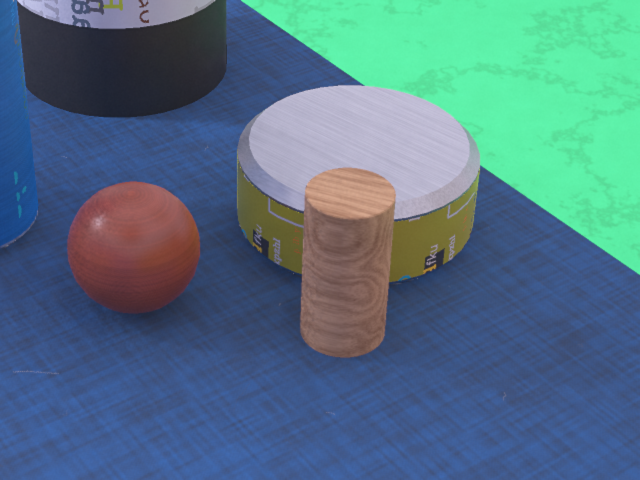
<question>Estimate depth: the ball located at [133, 247].
[A] 114.9 centimeters
[B] 42.5 centimeters
[C] 69.9 centimeters</question>
<answer>[B]</answer>
<question>Estimate depth: the spot at pixel [305, 252].
[A] 19.5 centimeters
[B] 42.4 centimeters</question>
<answer>[B]</answer>
<question>Estimate depth: the can located at [369, 141].
[A] 104.5 centimeters
[B] 47.7 centimeters
[C] 21.8 centimeters</question>
<answer>[B]</answer>
